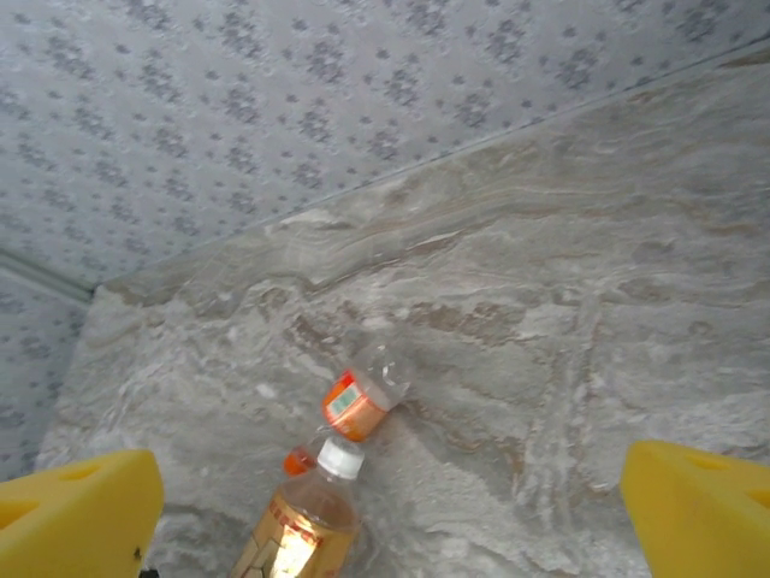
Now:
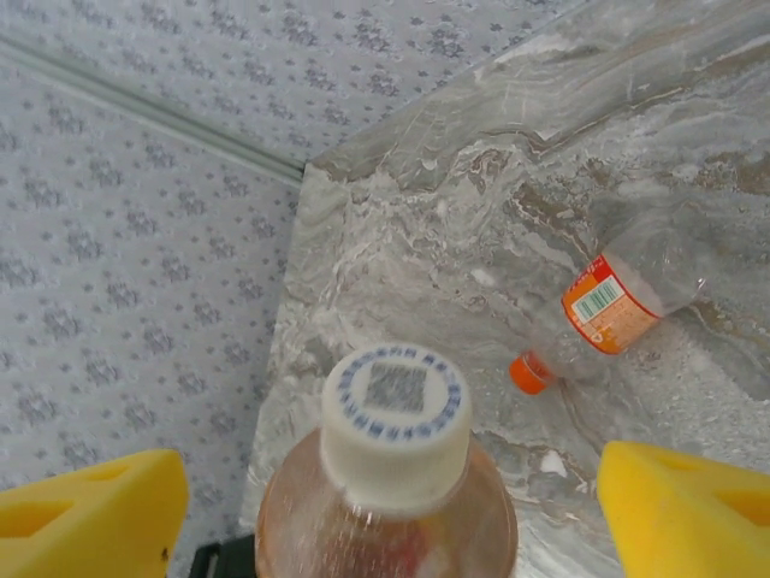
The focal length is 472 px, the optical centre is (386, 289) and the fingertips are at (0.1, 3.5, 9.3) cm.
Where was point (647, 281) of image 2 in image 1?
[375, 385]
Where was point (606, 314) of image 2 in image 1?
[350, 410]
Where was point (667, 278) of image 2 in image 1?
[385, 382]
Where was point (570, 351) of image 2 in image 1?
[328, 442]
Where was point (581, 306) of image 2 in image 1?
[334, 406]
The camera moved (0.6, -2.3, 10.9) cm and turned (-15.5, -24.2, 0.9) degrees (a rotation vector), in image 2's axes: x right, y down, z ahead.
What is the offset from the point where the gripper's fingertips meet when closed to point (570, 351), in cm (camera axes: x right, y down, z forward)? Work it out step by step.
Match in image 1: (328, 442)
Lens distortion: small
Corrected for the turn = (328, 442) rotated by (15.5, 24.2, -0.9) degrees = (533, 310)
Parallax in y = 310 - 351 = -41 px
Pixels from centre = 310 - 289 = 21 px
Depth = (focal length × move down - pixels from centre × move ahead) / parallax = (472 × (-2.3) - 21 × 10.9) / (-41) = (-1085.6 - 228.9) / (-41) = -1314.5 / (-41) = 32.1 cm
Right of the camera = (x - centre x) × depth / focal length = (570 - 386) × 32.1 / 472 = 12.5 cm
Down from the camera = (y - centre y) × depth / focal length = (351 - 289) × 32.1 / 472 = 4.2 cm
Offset = (right, down, depth) - fingertips = (12.5, 4.2, 32.1) - (0.1, 3.5, 9.3) = (12.4, 0.7, 22.8) cm
Between the fingers? no
